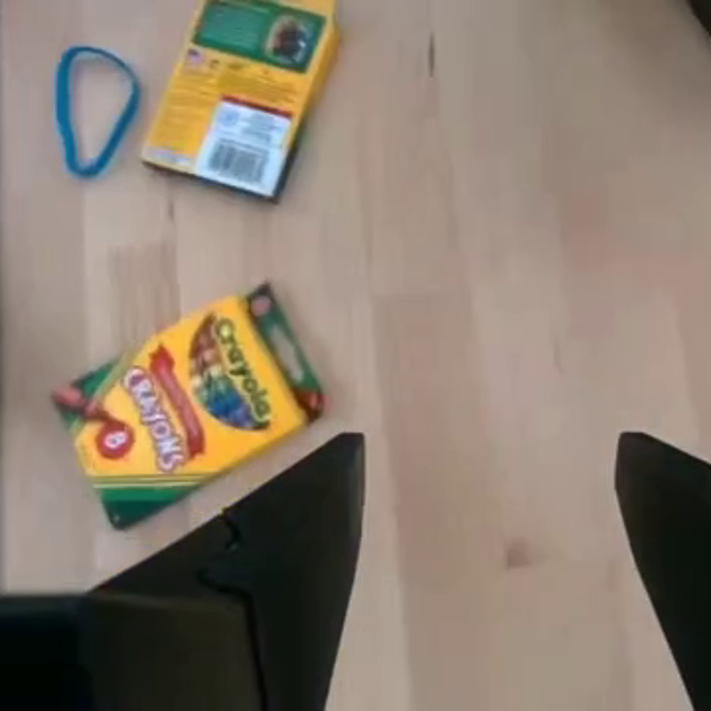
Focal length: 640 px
**Question:** Operator question: how far should I jog the arm left/right and up/down to center on the yellow-green crayon box @ (249,72)? Answer in m. Return JSON. Positive means right and down.
**Answer:** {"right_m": -0.104, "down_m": -0.074}

**Question:** How far away along the pointing direction is the yellow-green crayon box @ (249,72) from the gripper fingertips? Answer in m. Return JSON.
**Answer:** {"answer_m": 0.249}

**Question:** Along the line the hand is pointing, how far ahead of the fingertips does the yellow crayon box @ (210,394) lie? Answer in m. Return JSON.
**Answer:** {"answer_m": 0.171}

**Question:** Where is the yellow crayon box @ (210,394) left-right relative to the gripper fingers, and how far? Answer in m. Return JSON. Positive means right.
**Answer:** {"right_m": -0.114}

